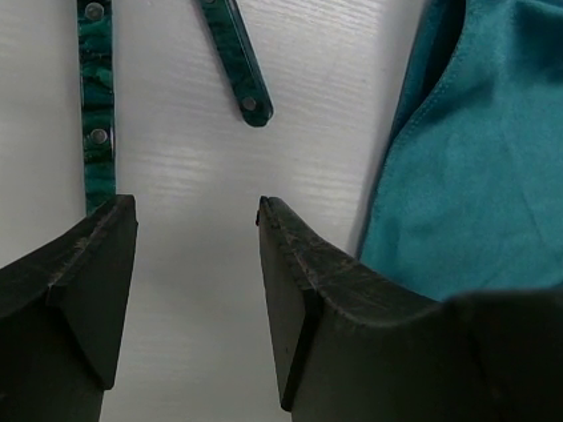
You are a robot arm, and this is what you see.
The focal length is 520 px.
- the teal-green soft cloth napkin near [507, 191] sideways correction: Right: 6.4 inches.
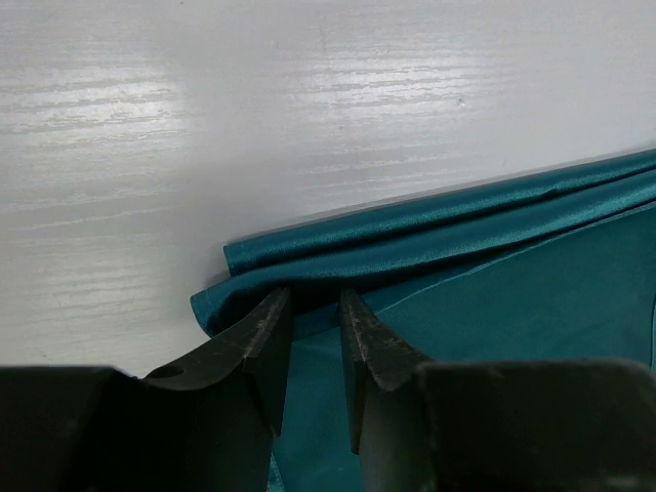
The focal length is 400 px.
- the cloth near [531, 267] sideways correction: Right: 4.1 inches.
